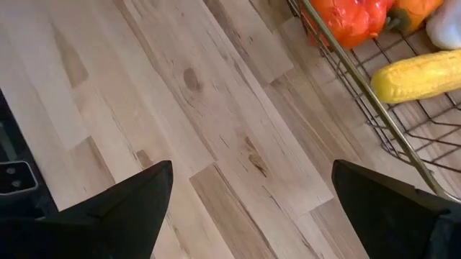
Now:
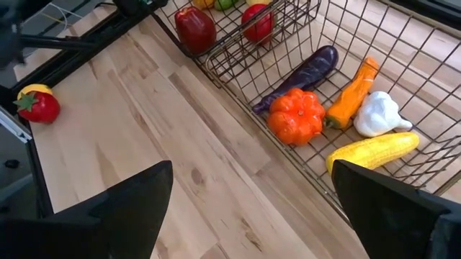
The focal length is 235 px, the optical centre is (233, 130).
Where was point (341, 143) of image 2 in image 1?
[398, 56]
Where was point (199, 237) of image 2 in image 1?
[192, 153]
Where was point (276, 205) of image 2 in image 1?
[292, 126]
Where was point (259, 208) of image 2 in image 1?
[270, 128]
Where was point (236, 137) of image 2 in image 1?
[249, 29]
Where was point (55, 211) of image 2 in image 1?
[11, 105]
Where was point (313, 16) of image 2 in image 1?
out of view
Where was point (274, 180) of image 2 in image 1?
[293, 95]
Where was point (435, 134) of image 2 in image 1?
out of view
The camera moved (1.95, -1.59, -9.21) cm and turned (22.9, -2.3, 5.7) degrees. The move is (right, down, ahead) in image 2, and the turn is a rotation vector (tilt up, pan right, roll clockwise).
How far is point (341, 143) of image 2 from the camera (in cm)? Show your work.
In image 1: (398, 56)
Lens distortion: small
With the camera's turn undone = (398, 56) rotated by (-22.9, 2.3, -5.7) degrees = (399, 136)
Shift in x = 399 − 341 = 58 px
Pixels from centre = 399 − 233 = 166 px
Depth = (focal length × move right − pixels from centre × move ahead) / shift = (235 × 1.95 − 166 × (-9.21)) / 58 = (458.25 − (-1528.86)) / 58 = 1987.11 / 58 = 34.3 cm
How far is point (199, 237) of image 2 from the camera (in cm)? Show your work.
In image 1: (192, 153)
Lens distortion: small
With the camera's turn undone = (192, 153) rotated by (-22.9, 2.3, -5.7) degrees = (205, 261)
Shift in y = 261 − 237 = 24 px
Pixels from centre = 261 − 130 = 131 px
Depth = (focal length × move down − pixels from centre × move ahead) / shift = (235 × (-1.59) − 131 × (-9.21)) / 24 = (-373.65 − (-1206.51)) / 24 = 832.86 / 24 = 34.7 cm
